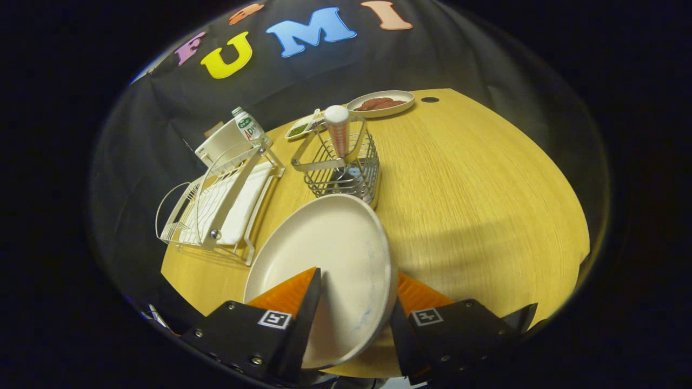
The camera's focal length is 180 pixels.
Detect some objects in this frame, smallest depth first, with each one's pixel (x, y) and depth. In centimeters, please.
- bottle with white cap: [337, 118], 8.5 cm
- white dish rack: [241, 177], 25.2 cm
- white plastic bottle: [247, 125], 42.6 cm

